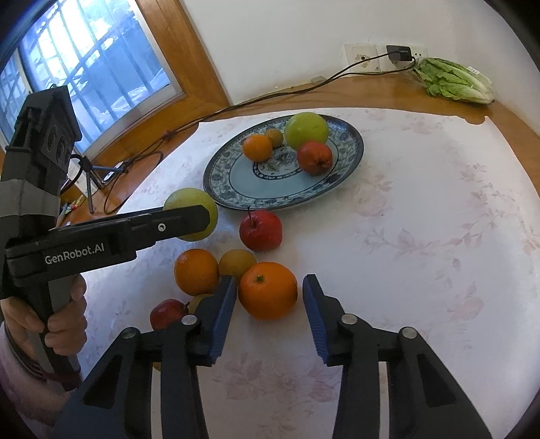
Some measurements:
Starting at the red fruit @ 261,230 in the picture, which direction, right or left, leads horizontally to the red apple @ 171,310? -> left
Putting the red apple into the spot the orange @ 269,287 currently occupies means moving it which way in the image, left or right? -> right
